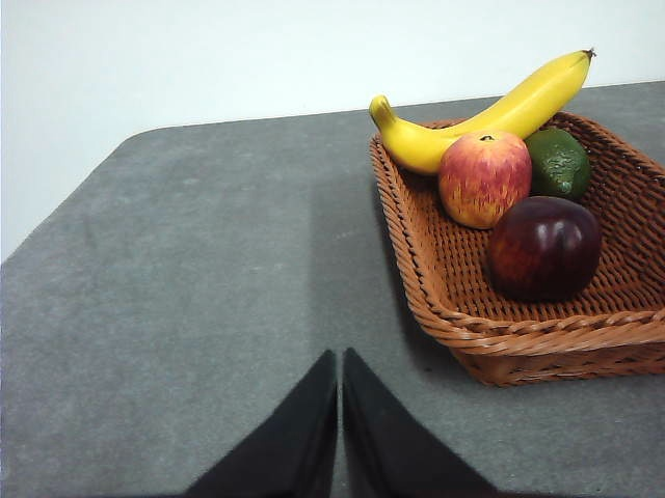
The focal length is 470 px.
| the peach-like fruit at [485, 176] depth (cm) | 34 |
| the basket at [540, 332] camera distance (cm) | 21 |
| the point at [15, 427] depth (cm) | 26 |
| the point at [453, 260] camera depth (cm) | 34 |
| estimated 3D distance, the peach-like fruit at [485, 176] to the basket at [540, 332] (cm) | 16 |
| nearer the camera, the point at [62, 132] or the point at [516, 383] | point at [516, 383] |
